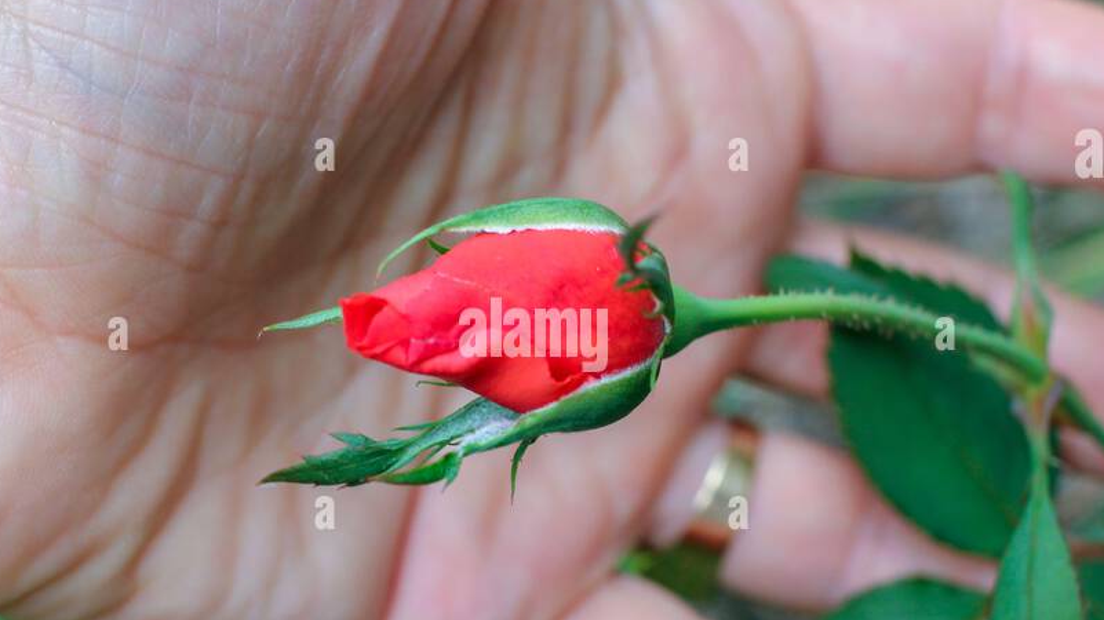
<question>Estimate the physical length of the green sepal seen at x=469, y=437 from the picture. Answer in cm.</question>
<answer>Around 3.4 cm</answer>
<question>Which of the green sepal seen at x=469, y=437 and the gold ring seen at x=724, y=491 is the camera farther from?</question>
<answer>The gold ring</answer>
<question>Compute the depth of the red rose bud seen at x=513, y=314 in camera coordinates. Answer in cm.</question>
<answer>Around 18.8 cm</answer>
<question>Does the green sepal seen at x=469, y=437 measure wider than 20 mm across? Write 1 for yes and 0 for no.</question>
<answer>0</answer>
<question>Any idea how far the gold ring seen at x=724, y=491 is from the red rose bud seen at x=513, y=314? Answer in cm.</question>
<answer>Around 11.4 cm</answer>
